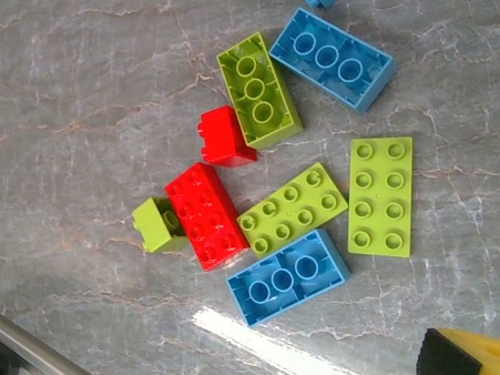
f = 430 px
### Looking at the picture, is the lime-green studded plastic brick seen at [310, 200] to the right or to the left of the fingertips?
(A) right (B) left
A

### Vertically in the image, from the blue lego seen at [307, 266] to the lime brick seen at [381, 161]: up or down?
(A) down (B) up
B

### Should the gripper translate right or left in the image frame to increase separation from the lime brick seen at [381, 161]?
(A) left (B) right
A

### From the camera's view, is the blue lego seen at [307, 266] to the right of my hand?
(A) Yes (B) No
A

